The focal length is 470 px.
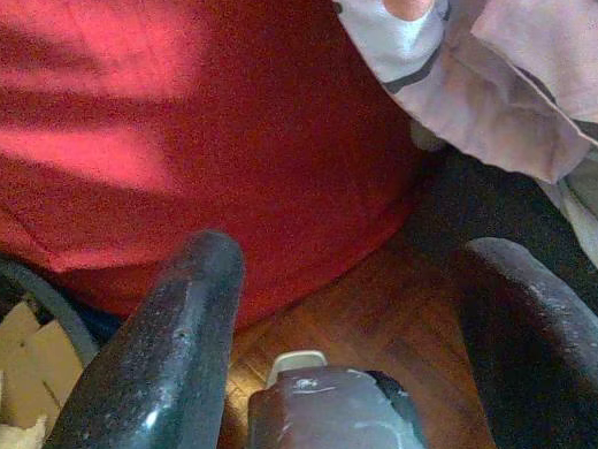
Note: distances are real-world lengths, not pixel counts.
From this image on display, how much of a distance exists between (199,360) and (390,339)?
1.731ft

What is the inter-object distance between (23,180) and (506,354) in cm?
24.2

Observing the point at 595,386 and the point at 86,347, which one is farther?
the point at 86,347

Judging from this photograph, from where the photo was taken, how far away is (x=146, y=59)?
220 millimetres

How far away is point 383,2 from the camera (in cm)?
22.2

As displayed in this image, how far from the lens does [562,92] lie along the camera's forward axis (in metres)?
0.233

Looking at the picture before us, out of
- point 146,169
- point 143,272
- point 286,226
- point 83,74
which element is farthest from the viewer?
point 286,226

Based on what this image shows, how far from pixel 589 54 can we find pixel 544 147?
0.067m

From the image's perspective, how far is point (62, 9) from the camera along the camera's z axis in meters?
0.178

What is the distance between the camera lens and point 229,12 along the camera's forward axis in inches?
8.98

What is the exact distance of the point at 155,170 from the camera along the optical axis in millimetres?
277

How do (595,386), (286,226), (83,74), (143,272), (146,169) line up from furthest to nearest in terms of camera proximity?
(286,226), (143,272), (146,169), (83,74), (595,386)

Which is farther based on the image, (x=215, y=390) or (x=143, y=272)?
(x=143, y=272)

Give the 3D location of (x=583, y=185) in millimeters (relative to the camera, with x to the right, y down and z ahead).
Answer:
(205, -28, 328)

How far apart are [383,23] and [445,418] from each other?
463 millimetres

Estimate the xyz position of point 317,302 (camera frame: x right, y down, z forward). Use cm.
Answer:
(2.2, 9.7, 57.8)

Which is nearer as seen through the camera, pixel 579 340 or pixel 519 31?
pixel 579 340

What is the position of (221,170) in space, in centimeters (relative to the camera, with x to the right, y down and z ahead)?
(-5.2, -3.6, 31.2)

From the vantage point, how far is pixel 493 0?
22.5cm

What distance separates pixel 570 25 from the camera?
0.215m

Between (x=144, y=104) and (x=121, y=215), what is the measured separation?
8.3 centimetres

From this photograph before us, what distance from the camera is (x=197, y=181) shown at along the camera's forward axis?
1.003 ft

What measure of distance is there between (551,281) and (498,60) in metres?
0.203
